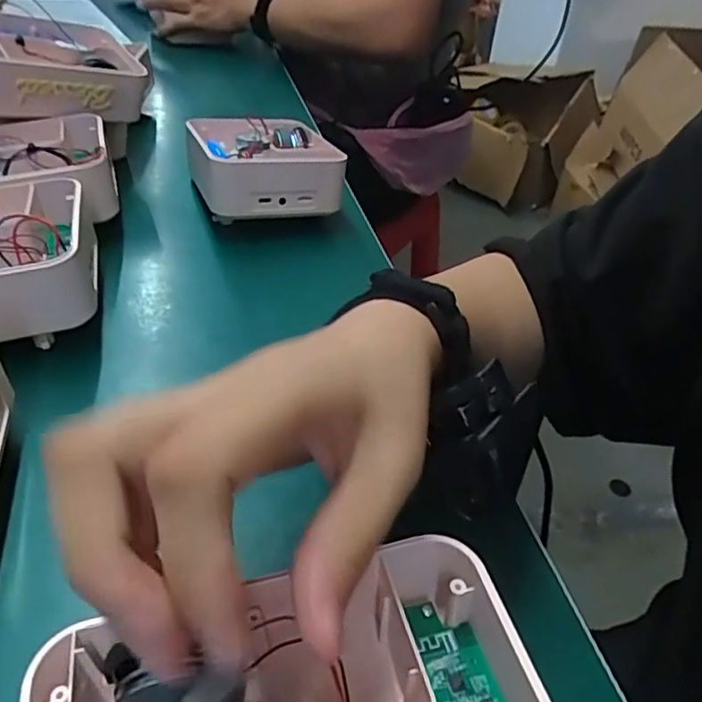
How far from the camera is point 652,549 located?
1139mm

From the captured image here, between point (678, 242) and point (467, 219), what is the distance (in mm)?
1730

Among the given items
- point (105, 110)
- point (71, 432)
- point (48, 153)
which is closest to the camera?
point (71, 432)

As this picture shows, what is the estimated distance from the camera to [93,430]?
0.14 metres

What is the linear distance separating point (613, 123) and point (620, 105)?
4.8cm

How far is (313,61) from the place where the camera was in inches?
29.86

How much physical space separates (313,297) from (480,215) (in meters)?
1.60

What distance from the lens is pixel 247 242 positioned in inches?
16.78

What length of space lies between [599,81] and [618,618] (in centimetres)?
166.2

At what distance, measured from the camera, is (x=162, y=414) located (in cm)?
14.2

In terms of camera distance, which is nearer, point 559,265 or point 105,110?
point 559,265

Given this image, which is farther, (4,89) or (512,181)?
(512,181)

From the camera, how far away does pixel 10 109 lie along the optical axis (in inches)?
15.86

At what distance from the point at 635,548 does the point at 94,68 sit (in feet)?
3.77

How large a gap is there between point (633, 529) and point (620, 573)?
0.270 ft

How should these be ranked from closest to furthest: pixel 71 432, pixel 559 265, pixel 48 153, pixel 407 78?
pixel 71 432 < pixel 559 265 < pixel 48 153 < pixel 407 78

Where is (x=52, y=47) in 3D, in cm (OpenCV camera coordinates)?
(-21.4, -21.7, 41.8)

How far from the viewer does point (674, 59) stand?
1.62 m

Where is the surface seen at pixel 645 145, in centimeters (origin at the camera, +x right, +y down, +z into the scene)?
(80.1, -56.4, 168.5)

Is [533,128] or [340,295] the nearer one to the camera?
[340,295]

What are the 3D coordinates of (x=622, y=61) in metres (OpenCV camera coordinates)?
(0.947, -1.015, 2.141)

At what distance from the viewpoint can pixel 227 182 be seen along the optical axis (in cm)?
39.5

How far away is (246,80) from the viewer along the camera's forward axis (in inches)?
31.12
